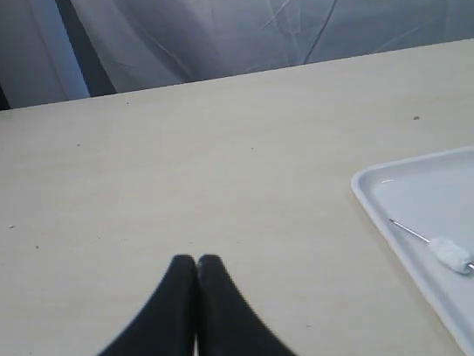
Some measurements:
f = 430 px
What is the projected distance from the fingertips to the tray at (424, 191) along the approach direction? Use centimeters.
about 24.1 centimeters
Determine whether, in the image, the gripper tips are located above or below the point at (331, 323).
above
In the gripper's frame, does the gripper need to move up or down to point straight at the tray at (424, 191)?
down
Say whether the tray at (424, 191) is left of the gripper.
no
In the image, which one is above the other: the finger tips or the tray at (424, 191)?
the tray at (424, 191)
